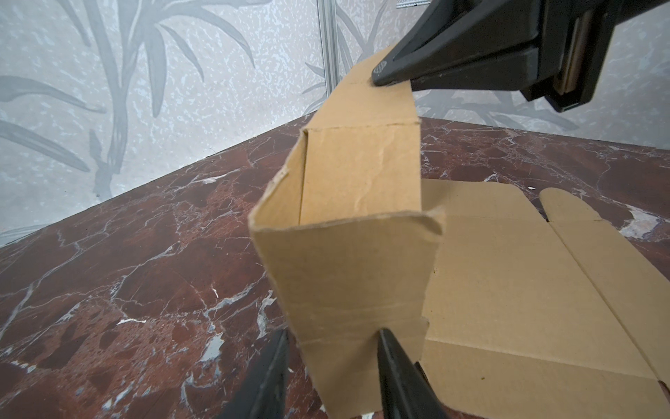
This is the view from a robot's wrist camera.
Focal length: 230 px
Looking at point (121, 66) and point (278, 16), what sits nearer the lens is point (121, 66).
The distance between the lens and point (94, 190) is 406 millimeters.
The camera is separated from point (123, 17) by 376 millimeters.
From where the picture was taken, point (76, 169) is about 384 millimeters away.
